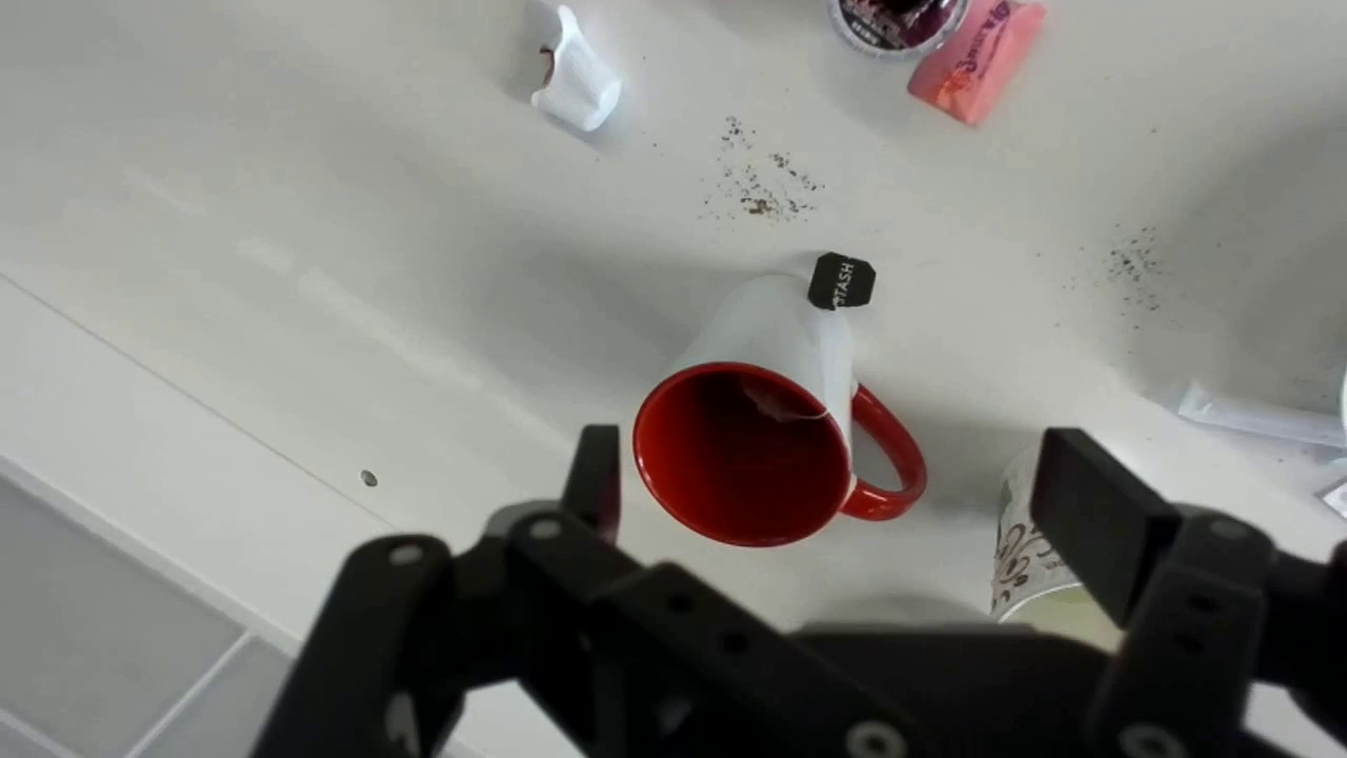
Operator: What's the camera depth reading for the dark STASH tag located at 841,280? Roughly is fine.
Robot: Roughly 0.36 m from the viewpoint.
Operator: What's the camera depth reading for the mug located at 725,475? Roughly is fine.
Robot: Roughly 0.35 m from the viewpoint.
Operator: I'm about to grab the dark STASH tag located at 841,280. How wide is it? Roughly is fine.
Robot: Just about 0.03 m.
